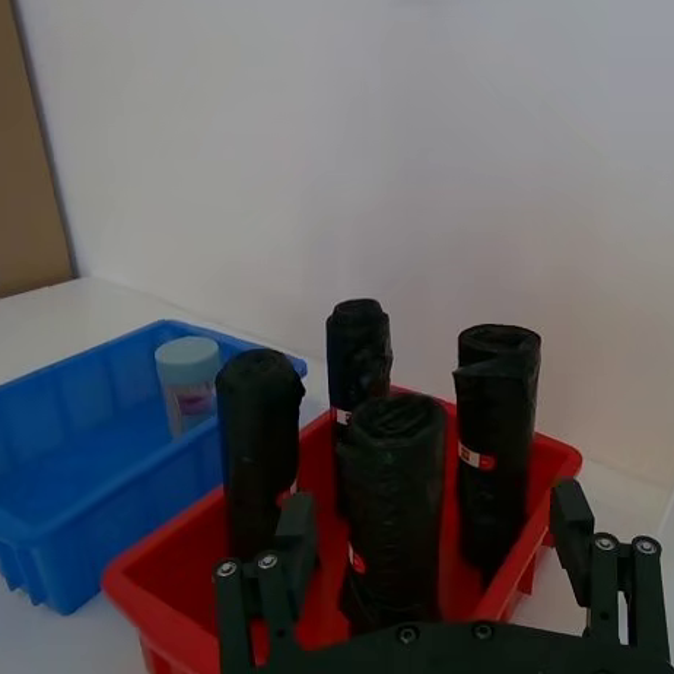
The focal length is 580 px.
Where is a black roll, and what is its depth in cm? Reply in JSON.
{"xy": [394, 454], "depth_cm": 23.5}
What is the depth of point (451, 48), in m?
0.43
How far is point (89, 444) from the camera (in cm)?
47.8
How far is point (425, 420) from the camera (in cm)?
25.1
